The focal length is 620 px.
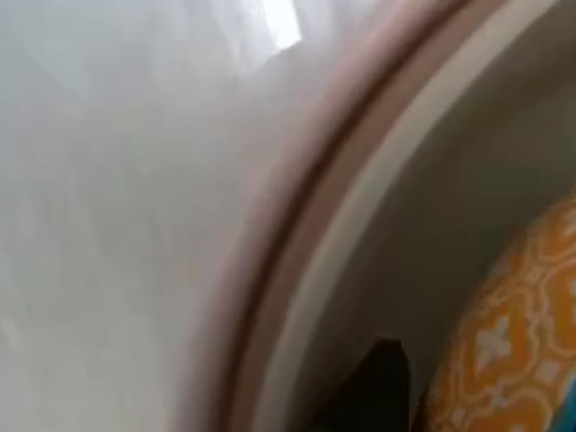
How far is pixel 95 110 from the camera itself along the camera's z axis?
0.530ft

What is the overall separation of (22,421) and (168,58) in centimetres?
10.1

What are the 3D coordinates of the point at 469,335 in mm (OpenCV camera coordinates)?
(24, 16, 80)

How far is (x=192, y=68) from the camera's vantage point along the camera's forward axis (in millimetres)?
163

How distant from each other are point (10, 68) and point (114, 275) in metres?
0.06

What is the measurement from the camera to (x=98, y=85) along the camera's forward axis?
0.16 m

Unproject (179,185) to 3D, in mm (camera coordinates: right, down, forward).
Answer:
(-27, -8, 165)

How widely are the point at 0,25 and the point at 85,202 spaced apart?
44 millimetres

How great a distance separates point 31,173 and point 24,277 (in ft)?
0.09

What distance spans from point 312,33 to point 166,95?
4.0cm

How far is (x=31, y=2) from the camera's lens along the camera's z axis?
157 millimetres

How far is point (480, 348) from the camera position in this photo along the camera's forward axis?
0.08 m

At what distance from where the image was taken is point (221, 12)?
0.16 meters

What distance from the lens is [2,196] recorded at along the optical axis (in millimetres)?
160

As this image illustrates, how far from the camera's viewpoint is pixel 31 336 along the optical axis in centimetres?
16.4

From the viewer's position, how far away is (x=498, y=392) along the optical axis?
0.227ft

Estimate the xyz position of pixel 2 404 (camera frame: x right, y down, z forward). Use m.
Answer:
(-0.073, 0.049, 0.165)
